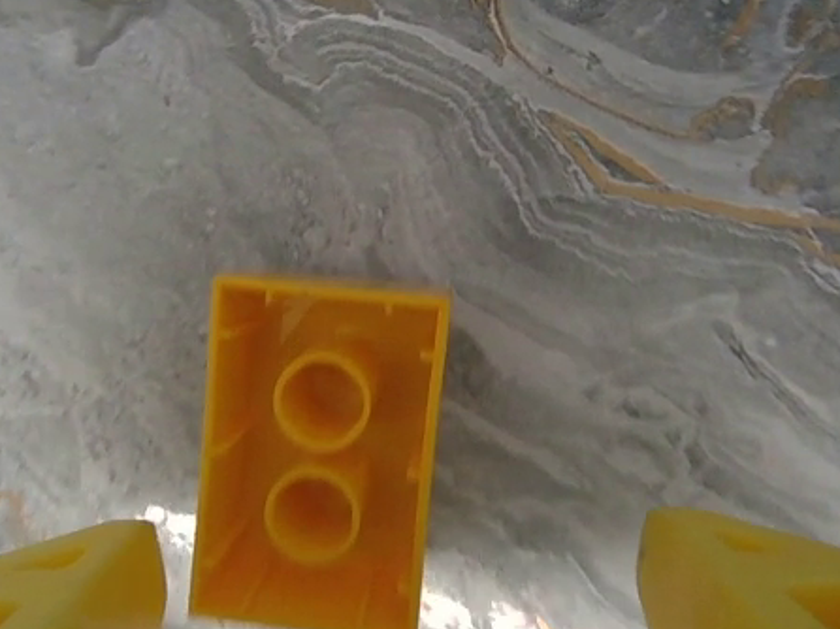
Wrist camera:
Q: How far sideways must you move the gripper to be aligned with the orange brick at (x=323, y=484)?
A: 0.011 metres to the left, approximately.
Q: How far does the arm still need to advance before the fingertips are even with the orange brick at (x=323, y=484)?
A: The orange brick at (x=323, y=484): 0.014 metres.
